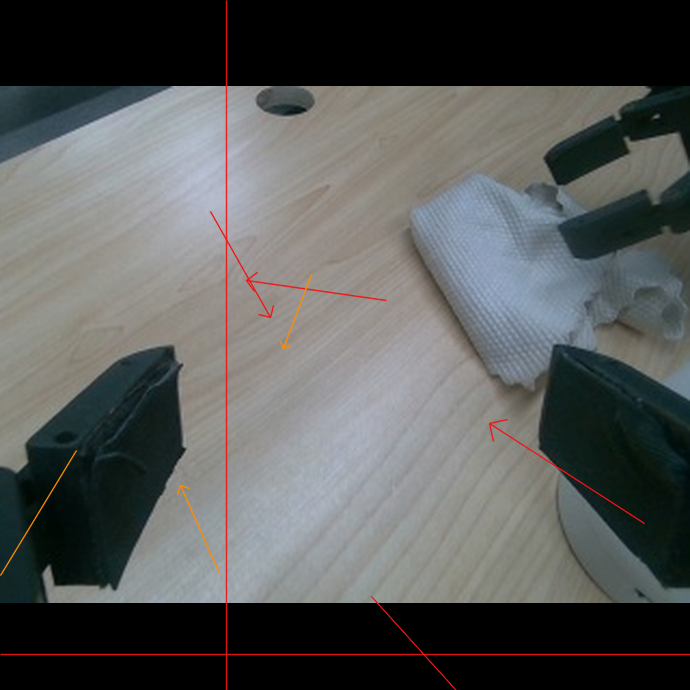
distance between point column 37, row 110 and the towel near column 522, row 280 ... 156.8 cm
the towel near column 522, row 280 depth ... 26.3 cm
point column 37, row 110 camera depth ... 128.5 cm
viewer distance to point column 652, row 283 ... 27.2 cm
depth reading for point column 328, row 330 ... 25.4 cm
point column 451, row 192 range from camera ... 29.4 cm
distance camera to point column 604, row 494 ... 8.3 cm
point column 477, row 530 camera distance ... 20.2 cm
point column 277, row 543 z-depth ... 19.0 cm
